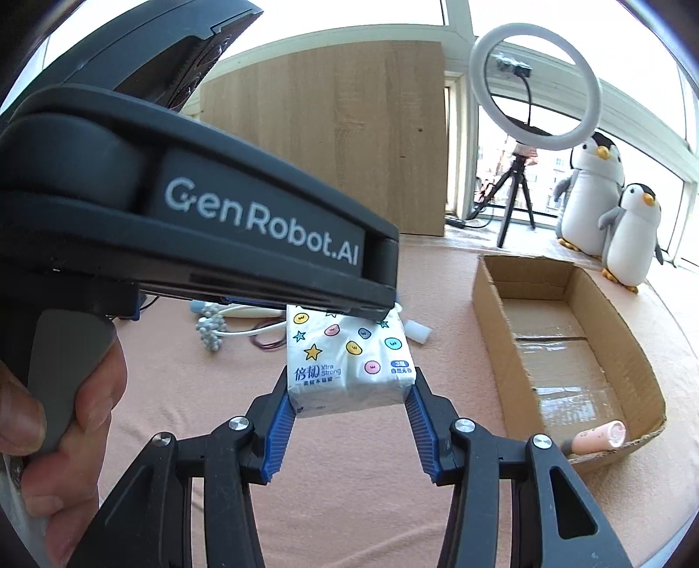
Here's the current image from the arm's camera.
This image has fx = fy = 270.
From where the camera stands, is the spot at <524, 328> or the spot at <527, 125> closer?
The spot at <524, 328> is closer to the camera.
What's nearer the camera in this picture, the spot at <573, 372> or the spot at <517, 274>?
The closer one is the spot at <573, 372>.
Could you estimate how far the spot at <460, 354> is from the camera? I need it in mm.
Roughly 264 mm from the viewpoint.
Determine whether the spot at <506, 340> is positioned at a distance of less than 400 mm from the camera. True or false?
True.
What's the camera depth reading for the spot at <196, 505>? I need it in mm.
Maybe 149 mm.
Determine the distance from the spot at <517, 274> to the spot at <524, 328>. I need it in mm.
My estimate is 73 mm.
